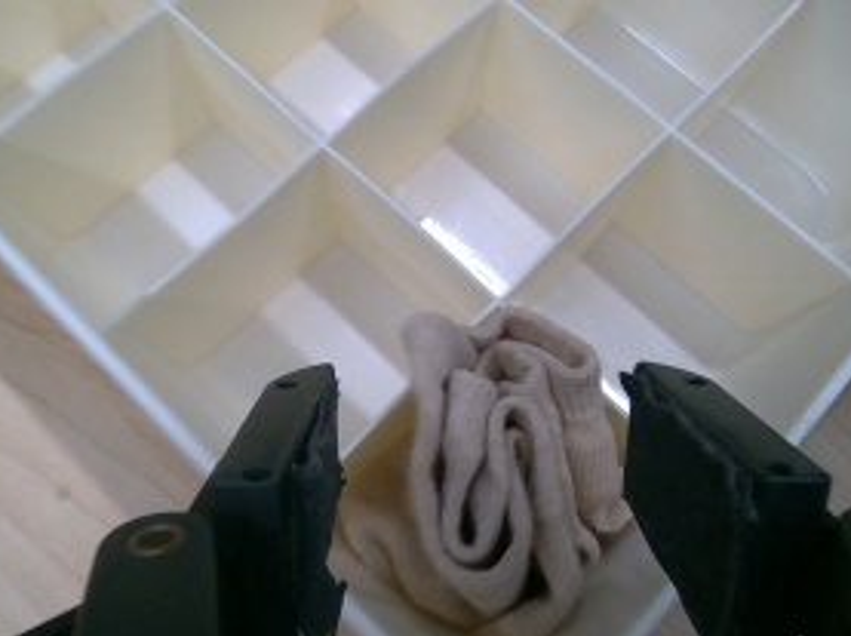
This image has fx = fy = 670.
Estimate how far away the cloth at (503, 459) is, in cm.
13.1
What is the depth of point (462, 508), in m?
0.124
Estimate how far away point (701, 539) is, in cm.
7.6
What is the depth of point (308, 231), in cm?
18.5
